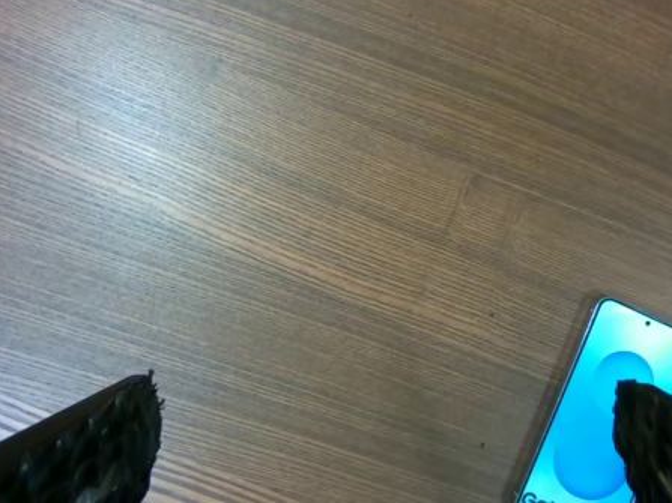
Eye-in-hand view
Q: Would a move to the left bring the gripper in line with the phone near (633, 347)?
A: No
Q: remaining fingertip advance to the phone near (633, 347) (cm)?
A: 17.2 cm
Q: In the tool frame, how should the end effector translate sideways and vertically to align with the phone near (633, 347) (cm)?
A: Right: 14.9 cm, down: 12.6 cm
